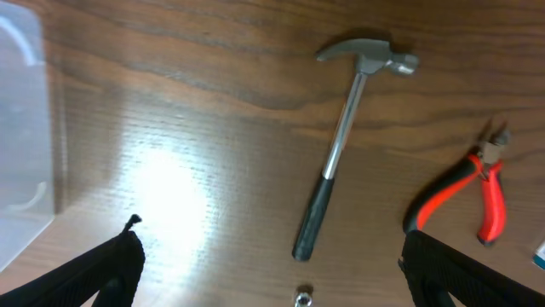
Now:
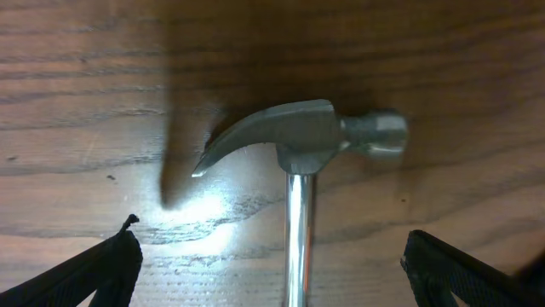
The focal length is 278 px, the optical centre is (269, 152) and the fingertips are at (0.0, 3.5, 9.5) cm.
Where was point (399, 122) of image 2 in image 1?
[415, 59]
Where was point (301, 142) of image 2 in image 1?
[371, 55]
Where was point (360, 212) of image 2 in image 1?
[380, 112]
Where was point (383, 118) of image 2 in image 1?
[408, 56]
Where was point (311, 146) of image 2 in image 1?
[374, 58]
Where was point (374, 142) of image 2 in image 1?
[402, 64]
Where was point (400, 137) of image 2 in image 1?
[414, 65]
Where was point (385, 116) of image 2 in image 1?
[409, 55]
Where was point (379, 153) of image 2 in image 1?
[402, 72]
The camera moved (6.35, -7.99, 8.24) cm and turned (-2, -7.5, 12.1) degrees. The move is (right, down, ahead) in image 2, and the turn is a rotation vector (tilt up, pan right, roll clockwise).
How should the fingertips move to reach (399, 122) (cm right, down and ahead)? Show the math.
In image 1: (415, 59)
Lens distortion: small
Without the rotation = (415, 59) rotated by (2, 7.5, -12.1) degrees = (441, 5)
Disparity in y = 5 - 122 = -117 px
Pixels from centre = 5 - 152 = -147 px
Depth = (focal length * move down - pixels from centre * move ahead) / disparity = (278 * (-7.99) - (-147) * 8.24) / (-117) = (-2221.22 - (-1211.28)) / (-117) = -1009.94 / (-117) = 8.6 cm
Right of the camera = (x - centre x) * depth / focal length = (399 - 269) * 8.6 / 278 = 4.0 cm
Down from the camera = (y - centre y) * depth / focal length = (122 - 152) * 8.6 / 278 = -0.9 cm
From the fingertips = (right, down, depth) - fingertips = (4.0, -0.9, 8.6) - (0.0, 3.5, 9.5) = (4.0, -4.4, -0.9) cm
Is that point where the fingertips would close? no
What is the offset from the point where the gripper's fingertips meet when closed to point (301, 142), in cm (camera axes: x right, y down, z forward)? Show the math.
In image 1: (371, 55)
Lens distortion: small
Without the rotation = (371, 55) rotated by (2, 7.5, -12.1) degrees = (390, 14)
Disparity in y = 14 - 142 = -128 px
Pixels from centre = 14 - 152 = -138 px
Depth = (focal length * move down - pixels from centre * move ahead) / disparity = (278 * (-7.99) - (-138) * 8.24) / (-128) = (-2221.22 - (-1137.12)) / (-128) = -1084.1 / (-128) = 8.5 cm
Right of the camera = (x - centre x) * depth / focal length = (301 - 269) * 8.5 / 278 = 1.0 cm
Down from the camera = (y - centre y) * depth / focal length = (142 - 152) * 8.5 / 278 = -0.3 cm
From the fingertips = (right, down, depth) - fingertips = (1.0, -0.3, 8.5) - (0.0, 3.5, 9.5) = (1.0, -3.8, -1.0) cm
Is that point where the fingertips would close? no
